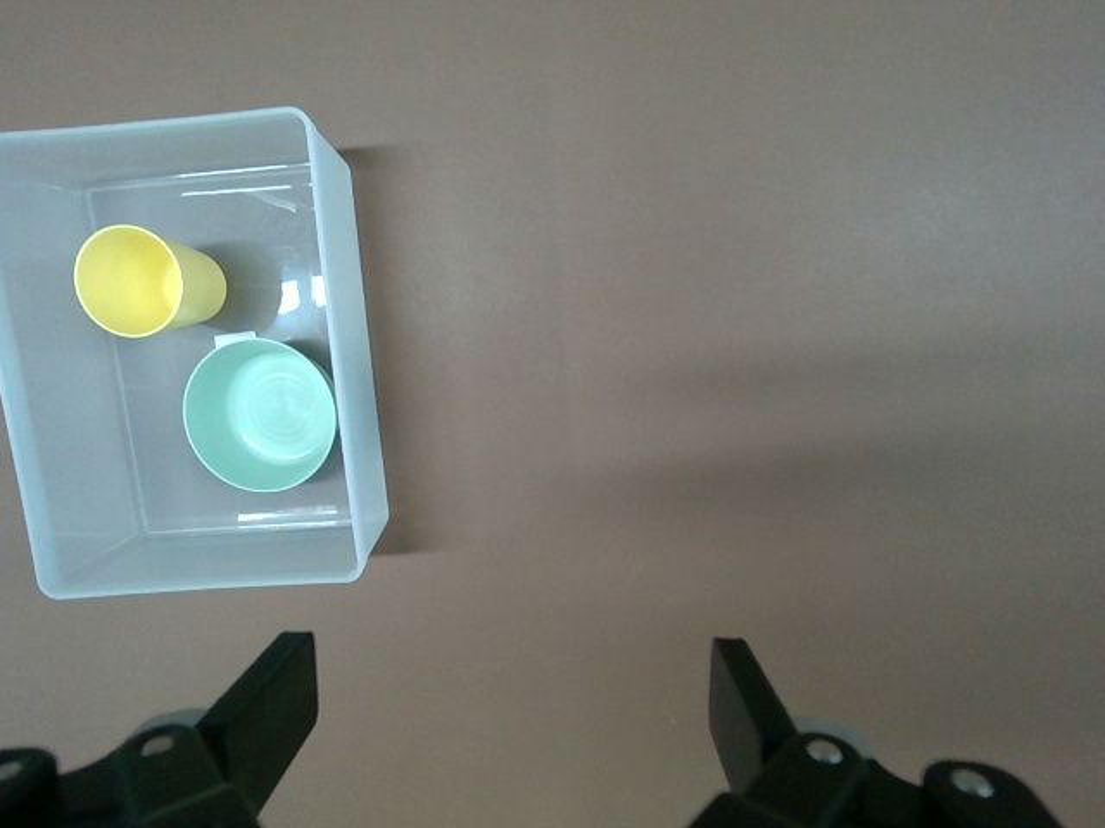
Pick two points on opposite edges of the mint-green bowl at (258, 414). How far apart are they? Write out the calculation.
Physical span ≈ 12.0 cm
Edges: (236, 487), (284, 343)
Span in pixels = √((284 − 236)² + (487 − 343)²) = 152 px
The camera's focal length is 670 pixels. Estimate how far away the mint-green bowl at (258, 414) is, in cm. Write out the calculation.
Depth = focal length × physical span / span in pixels = 670 × 12.0 / 152 = 52.9 cm
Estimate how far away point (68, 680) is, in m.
0.600
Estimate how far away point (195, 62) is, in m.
0.519
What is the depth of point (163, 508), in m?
0.573
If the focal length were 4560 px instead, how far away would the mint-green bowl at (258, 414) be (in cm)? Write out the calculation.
Depth = focal length × physical span / span in pixels = 4560 × 12.0 / 152 = 360.0 cm
